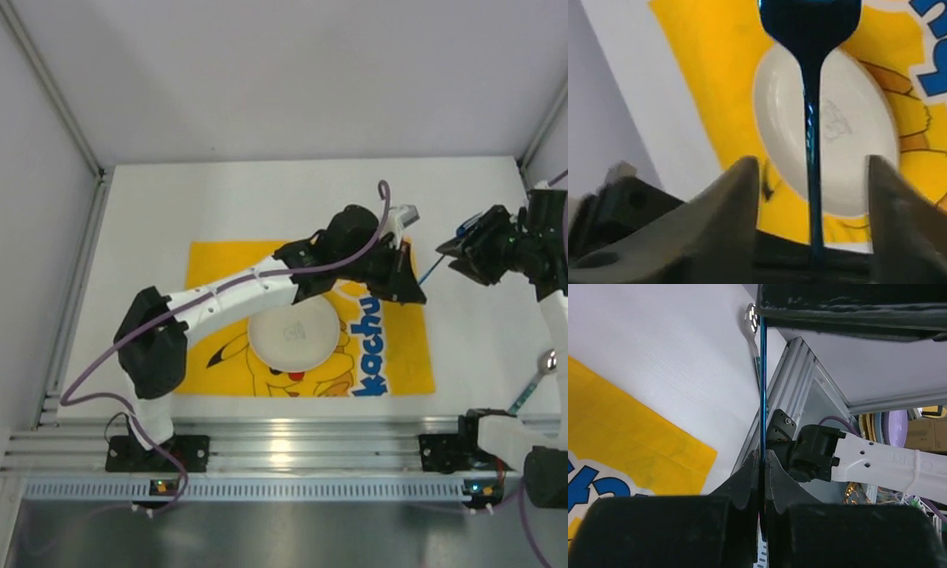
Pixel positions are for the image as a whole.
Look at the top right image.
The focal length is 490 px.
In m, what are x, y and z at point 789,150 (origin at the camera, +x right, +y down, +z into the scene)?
(0.039, 0.009, 0.574)

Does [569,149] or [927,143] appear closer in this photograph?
[927,143]

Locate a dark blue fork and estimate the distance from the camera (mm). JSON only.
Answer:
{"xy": [805, 4], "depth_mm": 140}

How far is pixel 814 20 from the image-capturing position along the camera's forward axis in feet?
0.462

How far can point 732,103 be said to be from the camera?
2.132 feet

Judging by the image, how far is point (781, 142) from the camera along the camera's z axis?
576 millimetres

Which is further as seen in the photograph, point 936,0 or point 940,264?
point 936,0

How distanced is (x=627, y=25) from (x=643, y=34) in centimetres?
4.9

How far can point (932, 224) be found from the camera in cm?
8.9

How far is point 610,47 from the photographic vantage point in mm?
878

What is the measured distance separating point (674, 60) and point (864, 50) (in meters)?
0.359

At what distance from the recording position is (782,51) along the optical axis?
20.07 inches

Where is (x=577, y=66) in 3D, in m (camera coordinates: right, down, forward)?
(-0.337, -0.145, 0.958)

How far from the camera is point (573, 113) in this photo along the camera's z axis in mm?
943

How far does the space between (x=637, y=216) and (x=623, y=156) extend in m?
0.803

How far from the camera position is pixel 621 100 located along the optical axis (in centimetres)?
99.0

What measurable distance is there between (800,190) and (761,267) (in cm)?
36.4

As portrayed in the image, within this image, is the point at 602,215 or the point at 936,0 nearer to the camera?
the point at 602,215
